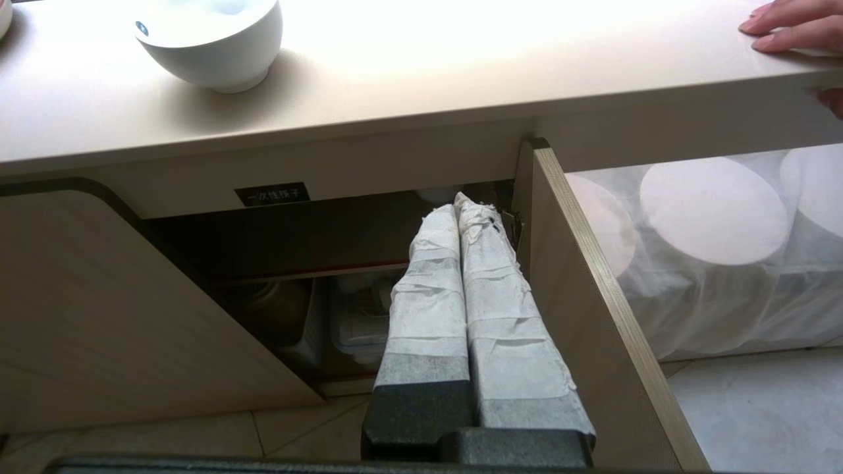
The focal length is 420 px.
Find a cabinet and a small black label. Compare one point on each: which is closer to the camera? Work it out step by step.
Cabinet: pixel (315, 263), depth: about 73.5 cm
Small black label: pixel (272, 195), depth: about 39.8 cm
Depths: 39.8 < 73.5
Answer: small black label
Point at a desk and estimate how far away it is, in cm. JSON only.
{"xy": [394, 98], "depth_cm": 33.3}
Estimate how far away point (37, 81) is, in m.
0.372
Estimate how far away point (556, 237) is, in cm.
33.5
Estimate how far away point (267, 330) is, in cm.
85.5
